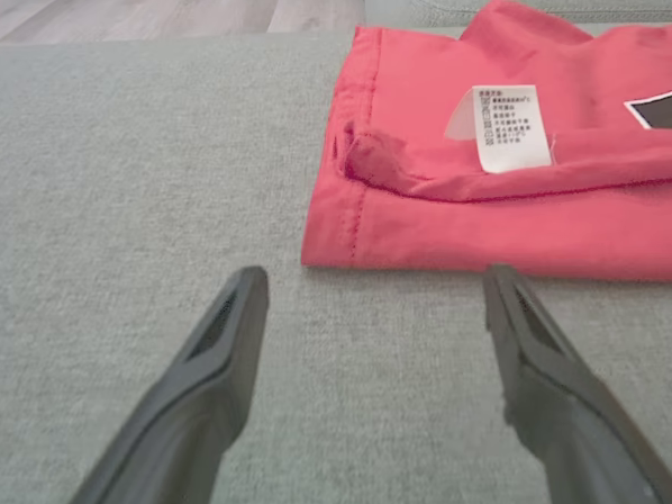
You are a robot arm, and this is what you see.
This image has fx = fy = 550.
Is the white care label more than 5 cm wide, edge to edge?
no
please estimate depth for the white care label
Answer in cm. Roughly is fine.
20 cm
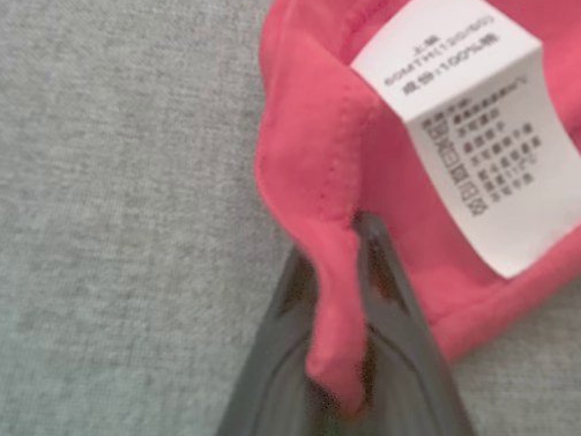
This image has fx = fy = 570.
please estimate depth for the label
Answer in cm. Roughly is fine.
10 cm
